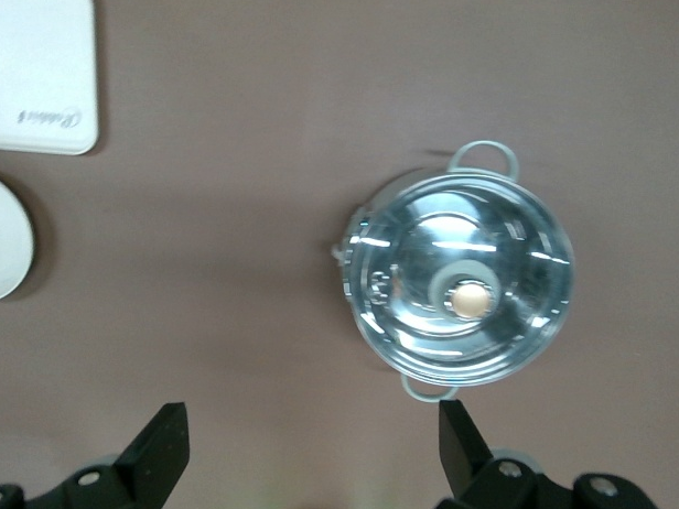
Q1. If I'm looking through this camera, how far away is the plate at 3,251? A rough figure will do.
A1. 0.62 m

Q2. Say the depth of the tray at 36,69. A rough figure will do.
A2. 0.57 m

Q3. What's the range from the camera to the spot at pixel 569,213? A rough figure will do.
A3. 0.57 m

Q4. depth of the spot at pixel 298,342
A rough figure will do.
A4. 0.63 m

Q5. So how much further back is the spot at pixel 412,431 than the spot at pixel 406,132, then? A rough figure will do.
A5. 0.09 m

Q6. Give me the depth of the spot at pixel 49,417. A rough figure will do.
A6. 0.68 m

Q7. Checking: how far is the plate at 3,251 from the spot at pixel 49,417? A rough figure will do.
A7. 0.27 m

